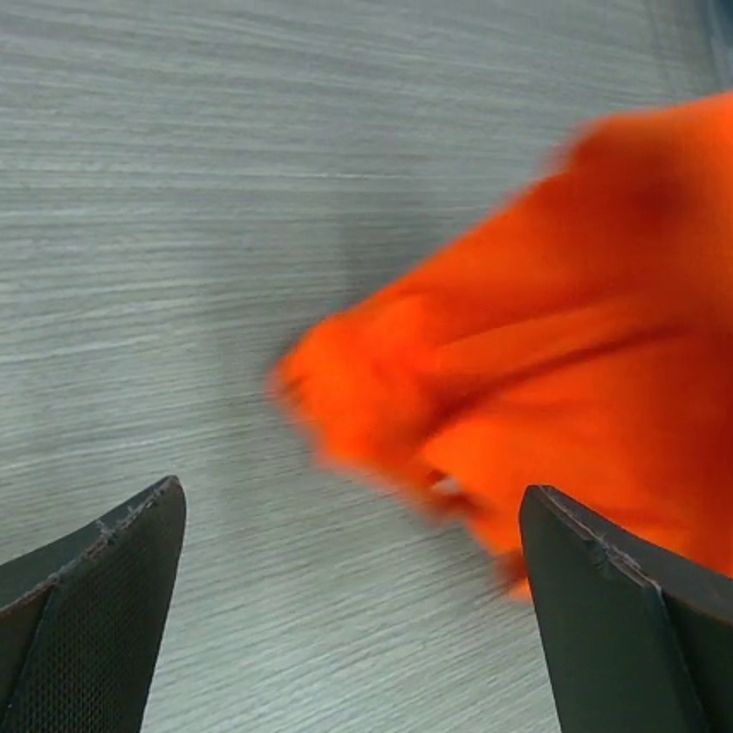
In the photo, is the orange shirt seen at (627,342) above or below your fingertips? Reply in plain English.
The orange shirt seen at (627,342) appears above the fingertips in the photo.

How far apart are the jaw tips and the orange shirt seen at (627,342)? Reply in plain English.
The fingertips are 0.109 m from the orange shirt seen at (627,342).

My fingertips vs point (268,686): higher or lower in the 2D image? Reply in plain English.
The fingertips are higher in the 2D image.

